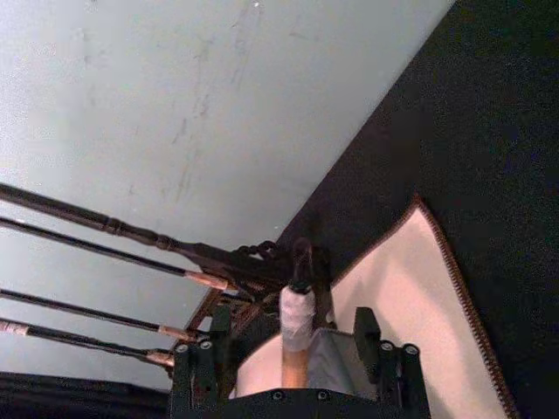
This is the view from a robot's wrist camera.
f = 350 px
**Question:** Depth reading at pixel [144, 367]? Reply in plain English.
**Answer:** About 92.0cm from the camera.

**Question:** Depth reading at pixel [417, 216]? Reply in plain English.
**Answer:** About 25.0cm from the camera.

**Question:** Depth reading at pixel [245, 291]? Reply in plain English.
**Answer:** About 29.1cm from the camera.

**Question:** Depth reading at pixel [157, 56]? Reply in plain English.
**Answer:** About 33.4cm from the camera.

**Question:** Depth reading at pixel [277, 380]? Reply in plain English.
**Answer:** About 37.3cm from the camera.

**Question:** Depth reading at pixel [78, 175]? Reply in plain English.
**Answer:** About 44.1cm from the camera.

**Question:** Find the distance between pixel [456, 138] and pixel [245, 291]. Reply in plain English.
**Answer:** Looks like 20.1cm.

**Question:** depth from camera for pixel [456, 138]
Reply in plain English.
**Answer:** Close to 24.3cm.

